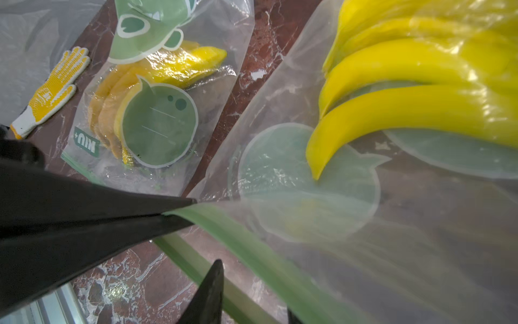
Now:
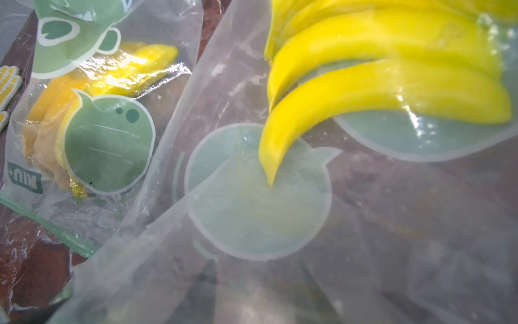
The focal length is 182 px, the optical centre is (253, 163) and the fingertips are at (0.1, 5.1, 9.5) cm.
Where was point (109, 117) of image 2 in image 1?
[162, 102]
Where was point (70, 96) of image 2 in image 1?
[133, 80]
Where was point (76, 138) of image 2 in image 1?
[132, 116]
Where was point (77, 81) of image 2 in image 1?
[142, 69]
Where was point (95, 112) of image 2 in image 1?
[151, 96]
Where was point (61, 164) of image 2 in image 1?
[118, 135]
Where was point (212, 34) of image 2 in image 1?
[258, 43]
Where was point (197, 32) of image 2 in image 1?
[246, 40]
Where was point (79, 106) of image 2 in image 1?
[139, 90]
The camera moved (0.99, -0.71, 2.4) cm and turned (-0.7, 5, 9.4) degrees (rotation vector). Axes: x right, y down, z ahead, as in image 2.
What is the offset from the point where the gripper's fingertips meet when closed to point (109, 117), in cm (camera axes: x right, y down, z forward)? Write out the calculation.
Match in image 1: (162, 102)
Lens distortion: small
Corrected for the turn = (162, 102) rotated by (0.7, -5, -9.4) degrees = (131, 114)
Disparity in x = 131 - 109 = 22 px
Pixels from centre = 131 - 253 = -122 px
Depth = (focal length · move right - pixels from centre · move ahead) / disparity = (182 · 0.99 - (-122) · 2.4) / 22 = (180.18 - (-292.8)) / 22 = 472.98 / 22 = 21.5 cm
Right of the camera ≈ -16.9 cm
Down from the camera ≈ -5.1 cm
From the fingertips = (right, down, depth) - fingertips = (-16.9, -5.1, 21.5) - (0.1, 5.1, 9.5) = (-17.0, -10.2, 12.0) cm
Between the fingers? no
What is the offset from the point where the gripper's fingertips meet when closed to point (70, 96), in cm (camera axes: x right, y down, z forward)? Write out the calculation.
Match in image 1: (133, 80)
Lens distortion: small, but non-square pixels can throw off triangulation
Estimated depth ≈ 20.5 cm
Right of the camera ≈ -20.6 cm
Down from the camera ≈ -7.0 cm
From the fingertips = (right, down, depth) - fingertips = (-20.6, -7.0, 20.5) - (0.1, 5.1, 9.5) = (-20.7, -12.1, 11.0) cm
Between the fingers? no
